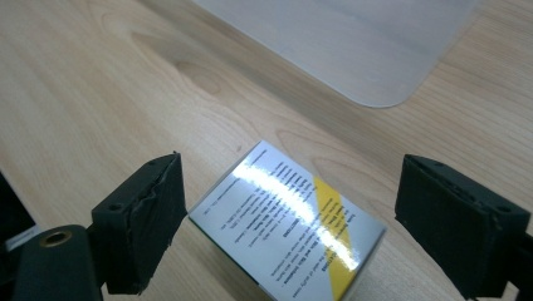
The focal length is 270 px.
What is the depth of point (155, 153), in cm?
16.8
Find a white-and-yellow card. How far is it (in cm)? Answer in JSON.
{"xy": [285, 220], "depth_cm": 10.7}
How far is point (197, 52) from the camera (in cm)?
21.1
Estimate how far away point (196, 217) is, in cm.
9.2
